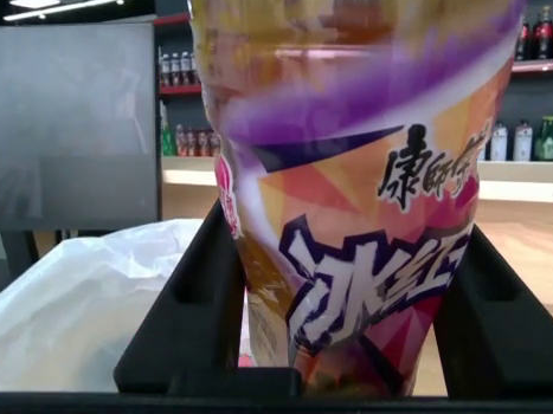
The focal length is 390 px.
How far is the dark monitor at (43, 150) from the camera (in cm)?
57.1
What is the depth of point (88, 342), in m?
0.374
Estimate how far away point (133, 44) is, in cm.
53.9
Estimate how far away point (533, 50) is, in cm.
157.8
